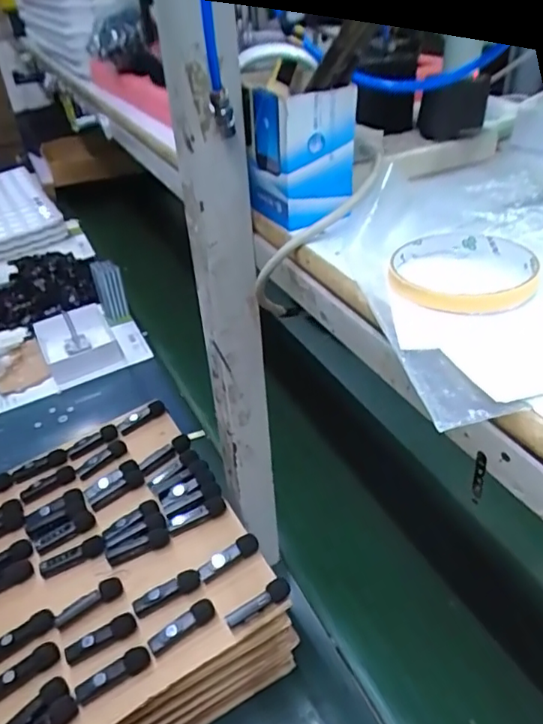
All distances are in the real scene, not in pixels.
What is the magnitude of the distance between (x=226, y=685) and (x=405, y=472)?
0.287 metres

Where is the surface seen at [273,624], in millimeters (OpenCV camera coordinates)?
(2, 244, 525)

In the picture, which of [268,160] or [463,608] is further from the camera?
[463,608]

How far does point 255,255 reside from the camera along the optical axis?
445 mm

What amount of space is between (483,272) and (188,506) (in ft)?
1.308

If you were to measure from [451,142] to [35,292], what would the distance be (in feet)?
3.231

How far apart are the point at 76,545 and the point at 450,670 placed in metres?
0.452

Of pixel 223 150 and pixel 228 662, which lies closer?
pixel 223 150

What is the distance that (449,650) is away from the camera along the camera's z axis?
664mm

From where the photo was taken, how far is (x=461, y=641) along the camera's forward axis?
66.4 cm

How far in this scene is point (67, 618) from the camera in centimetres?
53.8

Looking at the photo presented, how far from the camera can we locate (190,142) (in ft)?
1.234

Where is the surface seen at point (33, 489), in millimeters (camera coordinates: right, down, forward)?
(-280, 150, 666)

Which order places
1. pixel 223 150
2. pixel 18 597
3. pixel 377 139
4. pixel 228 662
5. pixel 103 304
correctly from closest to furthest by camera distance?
pixel 223 150, pixel 377 139, pixel 228 662, pixel 18 597, pixel 103 304

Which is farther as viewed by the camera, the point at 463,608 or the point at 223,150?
the point at 463,608

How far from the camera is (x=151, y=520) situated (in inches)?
23.61

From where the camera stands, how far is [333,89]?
0.351 metres

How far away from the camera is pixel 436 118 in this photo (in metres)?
0.450

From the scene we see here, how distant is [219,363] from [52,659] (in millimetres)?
311

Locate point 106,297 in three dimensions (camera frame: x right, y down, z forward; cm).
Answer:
(-33.6, -13.1, 115.3)

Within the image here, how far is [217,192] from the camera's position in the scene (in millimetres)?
401

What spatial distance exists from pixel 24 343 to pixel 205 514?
663 millimetres

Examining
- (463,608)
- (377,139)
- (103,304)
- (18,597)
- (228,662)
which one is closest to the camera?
(377,139)
